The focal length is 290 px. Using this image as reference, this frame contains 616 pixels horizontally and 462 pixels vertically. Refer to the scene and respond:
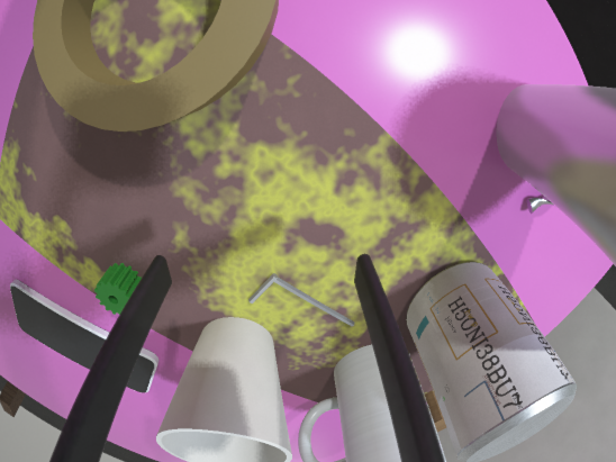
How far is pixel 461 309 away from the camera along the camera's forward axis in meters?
0.14

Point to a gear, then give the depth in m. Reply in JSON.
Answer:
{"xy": [116, 286], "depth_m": 0.142}

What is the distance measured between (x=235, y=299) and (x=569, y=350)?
576 mm

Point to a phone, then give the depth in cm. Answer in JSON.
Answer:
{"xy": [72, 334], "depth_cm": 17.9}

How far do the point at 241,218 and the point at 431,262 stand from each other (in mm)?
118

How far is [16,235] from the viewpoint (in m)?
0.14

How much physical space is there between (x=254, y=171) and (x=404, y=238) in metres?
0.09

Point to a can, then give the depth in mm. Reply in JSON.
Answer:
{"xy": [486, 362], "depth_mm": 113}

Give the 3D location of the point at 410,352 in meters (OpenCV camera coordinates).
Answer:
(0.086, 0.100, 0.219)

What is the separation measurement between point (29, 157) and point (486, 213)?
286 mm

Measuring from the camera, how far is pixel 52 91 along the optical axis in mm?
85

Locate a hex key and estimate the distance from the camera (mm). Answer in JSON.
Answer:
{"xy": [300, 295], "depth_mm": 173}

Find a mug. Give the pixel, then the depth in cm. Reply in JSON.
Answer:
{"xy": [359, 426], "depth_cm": 15.8}

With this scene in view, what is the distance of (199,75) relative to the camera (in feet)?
0.31

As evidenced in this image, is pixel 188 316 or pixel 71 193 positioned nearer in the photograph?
pixel 71 193

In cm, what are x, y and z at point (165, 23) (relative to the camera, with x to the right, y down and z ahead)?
(-6.3, -9.5, 9.9)

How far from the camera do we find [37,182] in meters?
0.13

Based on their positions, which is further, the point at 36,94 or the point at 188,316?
the point at 188,316

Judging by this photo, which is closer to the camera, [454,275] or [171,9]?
[171,9]

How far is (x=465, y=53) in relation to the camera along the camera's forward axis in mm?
115

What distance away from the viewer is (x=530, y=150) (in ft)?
0.35

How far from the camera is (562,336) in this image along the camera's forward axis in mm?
377

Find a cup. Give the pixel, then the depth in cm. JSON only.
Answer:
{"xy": [229, 401], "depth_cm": 12.1}
